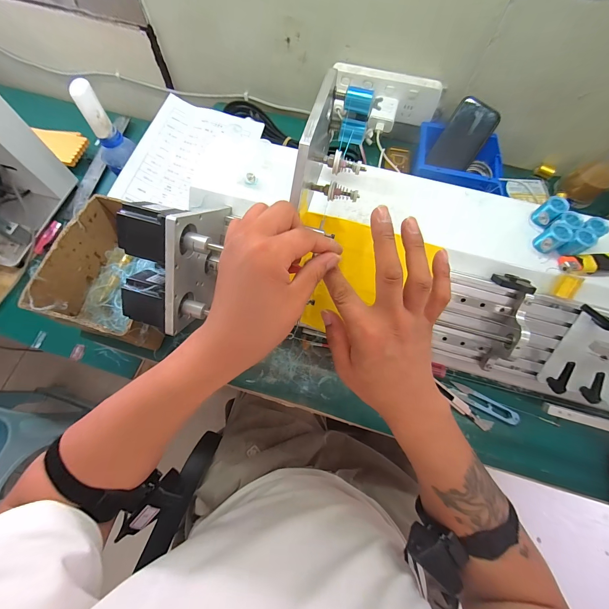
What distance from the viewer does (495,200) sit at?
400 millimetres

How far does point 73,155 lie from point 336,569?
2.876 feet

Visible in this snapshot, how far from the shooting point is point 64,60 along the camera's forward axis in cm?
76.0

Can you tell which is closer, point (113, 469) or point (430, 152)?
point (113, 469)

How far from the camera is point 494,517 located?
0.938 feet

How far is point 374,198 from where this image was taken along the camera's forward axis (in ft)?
1.327

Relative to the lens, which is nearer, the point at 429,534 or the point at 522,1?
the point at 429,534

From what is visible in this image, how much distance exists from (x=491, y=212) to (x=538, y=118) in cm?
28.6

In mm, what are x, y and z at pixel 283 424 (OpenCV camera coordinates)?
(-39, 226, 542)

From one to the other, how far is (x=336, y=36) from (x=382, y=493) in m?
0.801

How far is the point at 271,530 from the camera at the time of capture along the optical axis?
303mm

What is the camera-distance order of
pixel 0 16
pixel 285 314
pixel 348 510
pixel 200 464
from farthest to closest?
pixel 0 16 → pixel 200 464 → pixel 348 510 → pixel 285 314

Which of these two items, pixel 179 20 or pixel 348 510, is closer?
pixel 348 510

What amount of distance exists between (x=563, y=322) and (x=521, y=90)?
401 mm

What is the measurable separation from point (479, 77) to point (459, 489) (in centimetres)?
61.8

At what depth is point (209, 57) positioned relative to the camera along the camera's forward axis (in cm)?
60.1

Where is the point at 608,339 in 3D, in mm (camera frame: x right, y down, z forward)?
(367, 42, 348)

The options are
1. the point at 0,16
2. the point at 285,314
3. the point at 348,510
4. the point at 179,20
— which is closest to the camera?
the point at 285,314

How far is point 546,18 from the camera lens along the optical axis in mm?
410

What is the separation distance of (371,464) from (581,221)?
1.585ft

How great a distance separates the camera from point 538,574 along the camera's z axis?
27.9 centimetres

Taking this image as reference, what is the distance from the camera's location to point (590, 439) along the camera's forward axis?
39.8cm

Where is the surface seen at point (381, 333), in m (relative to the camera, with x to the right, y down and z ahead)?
(0.072, 0.027, 0.268)
